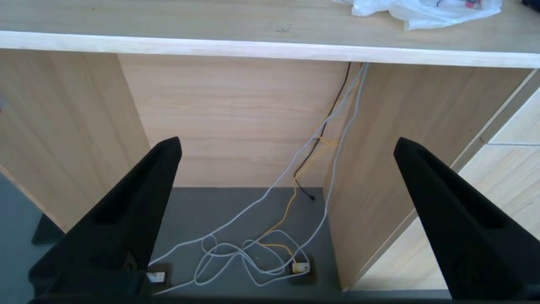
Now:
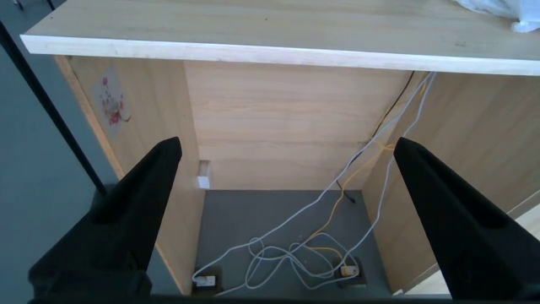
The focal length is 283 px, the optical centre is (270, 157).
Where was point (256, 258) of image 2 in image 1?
[208, 255]
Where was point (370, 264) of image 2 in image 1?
[323, 262]
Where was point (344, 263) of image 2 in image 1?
[294, 260]
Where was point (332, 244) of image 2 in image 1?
[286, 241]
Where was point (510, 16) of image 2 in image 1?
[351, 2]
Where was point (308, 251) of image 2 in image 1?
[261, 248]
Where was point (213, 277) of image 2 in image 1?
[162, 273]
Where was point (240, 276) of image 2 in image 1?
[189, 273]
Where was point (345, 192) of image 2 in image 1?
[303, 189]
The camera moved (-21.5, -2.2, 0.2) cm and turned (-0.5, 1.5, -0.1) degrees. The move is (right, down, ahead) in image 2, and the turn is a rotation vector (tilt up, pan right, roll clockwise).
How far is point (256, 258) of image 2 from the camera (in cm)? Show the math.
In image 1: (208, 255)
Lens distortion: small
With the camera's turn undone = (208, 255) rotated by (0.5, -1.5, 0.1) degrees = (200, 253)
Parallax in x = 200 - 256 = -56 px
Pixels from centre = 200 - 270 = -70 px
Depth = (focal length × move right - pixels from centre × move ahead) / parallax = (283 × (-21.5) - (-70) × 0.2) / (-56) = (-6084.5 - (-14)) / (-56) = -6070.5 / (-56) = 108.4 cm
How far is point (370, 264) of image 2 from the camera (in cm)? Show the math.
In image 1: (323, 262)
Lens distortion: small
With the camera's turn undone = (323, 262) rotated by (0.5, -1.5, 0.1) degrees = (315, 259)
Parallax in x = 315 - 370 = -55 px
Pixels from centre = 315 - 270 = 45 px
Depth = (focal length × move right - pixels from centre × move ahead) / parallax = (283 × (-21.5) - 45 × 0.2) / (-55) = (-6084.5 - 9) / (-55) = -6093.5 / (-55) = 110.8 cm
